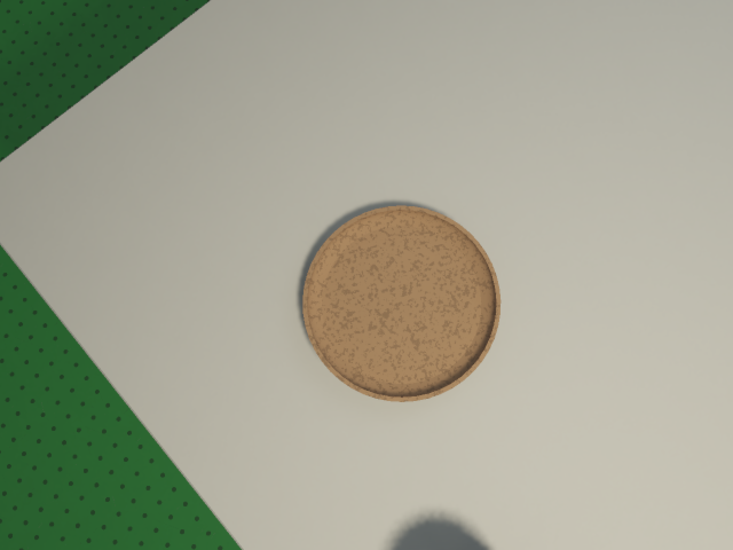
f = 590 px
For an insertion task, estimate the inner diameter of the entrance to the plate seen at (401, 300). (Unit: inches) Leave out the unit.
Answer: 6.3
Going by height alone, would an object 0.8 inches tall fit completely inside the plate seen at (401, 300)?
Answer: no
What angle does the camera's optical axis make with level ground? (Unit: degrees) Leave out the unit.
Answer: 79
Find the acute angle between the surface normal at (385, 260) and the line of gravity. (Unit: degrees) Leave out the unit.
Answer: 0
